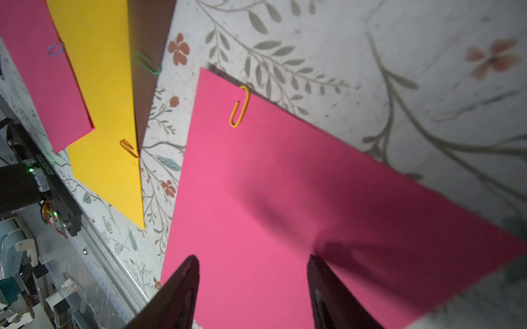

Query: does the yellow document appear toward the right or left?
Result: left
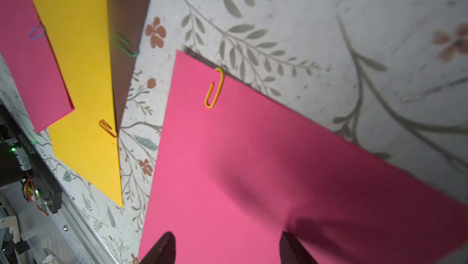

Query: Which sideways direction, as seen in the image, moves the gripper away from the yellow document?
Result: right
